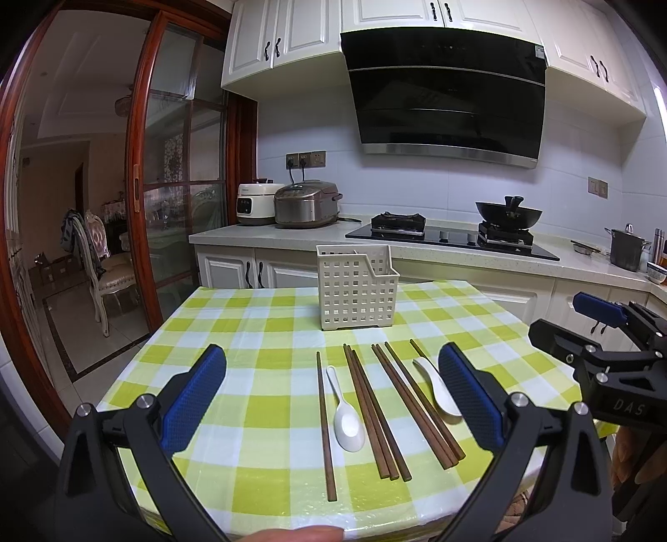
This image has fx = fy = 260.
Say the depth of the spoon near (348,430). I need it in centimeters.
24.6 centimeters
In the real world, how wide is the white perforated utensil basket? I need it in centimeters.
14.5 centimeters
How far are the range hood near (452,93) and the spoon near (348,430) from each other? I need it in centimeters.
121.9 centimeters
